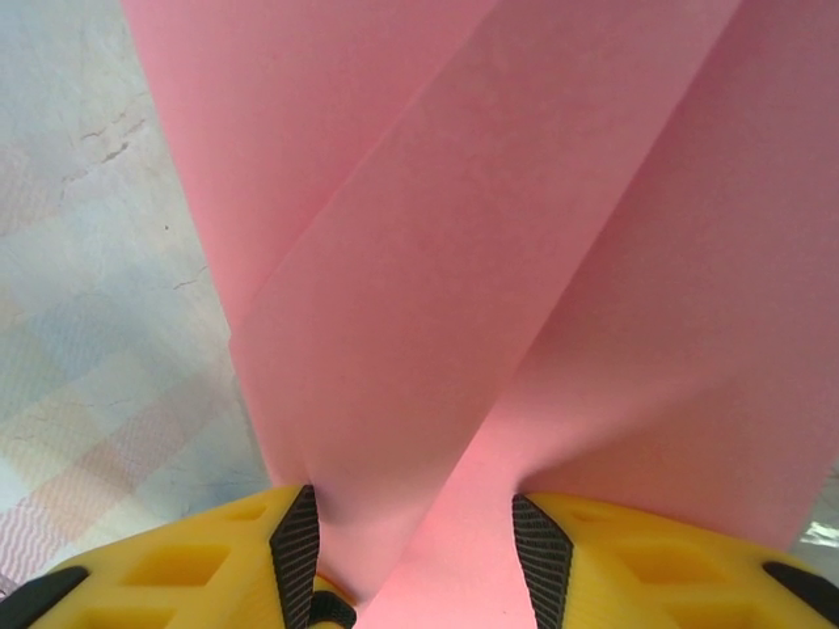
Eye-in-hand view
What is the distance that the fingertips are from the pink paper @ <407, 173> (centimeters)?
6.2 centimeters

